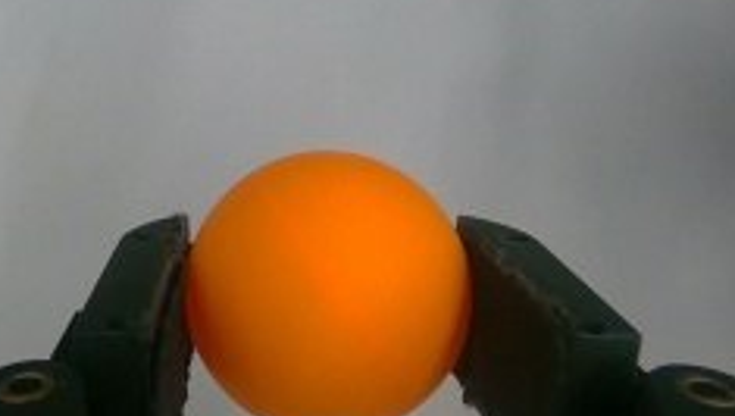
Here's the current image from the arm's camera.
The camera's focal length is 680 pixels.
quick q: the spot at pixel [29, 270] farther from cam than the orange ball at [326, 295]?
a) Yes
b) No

a

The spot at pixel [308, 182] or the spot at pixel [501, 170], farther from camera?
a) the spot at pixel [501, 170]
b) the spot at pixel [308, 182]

a

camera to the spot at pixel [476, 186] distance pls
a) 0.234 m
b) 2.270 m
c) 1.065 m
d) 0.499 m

a

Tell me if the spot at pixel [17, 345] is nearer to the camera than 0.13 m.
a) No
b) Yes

a

